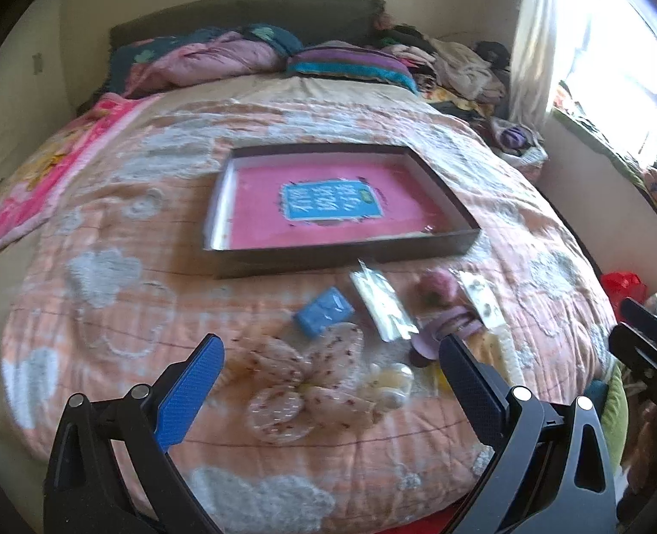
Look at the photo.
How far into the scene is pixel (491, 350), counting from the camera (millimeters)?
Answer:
194 mm, roughly.
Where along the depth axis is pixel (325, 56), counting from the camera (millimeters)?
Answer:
Estimated at 907 mm.
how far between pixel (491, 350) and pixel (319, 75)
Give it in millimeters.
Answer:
I get 1217 mm.
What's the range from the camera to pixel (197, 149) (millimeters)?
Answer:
I'd estimate 414 mm.
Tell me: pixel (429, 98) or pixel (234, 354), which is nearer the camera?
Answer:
Pixel (234, 354) is the nearer one.
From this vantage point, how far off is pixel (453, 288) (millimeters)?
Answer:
238 mm.
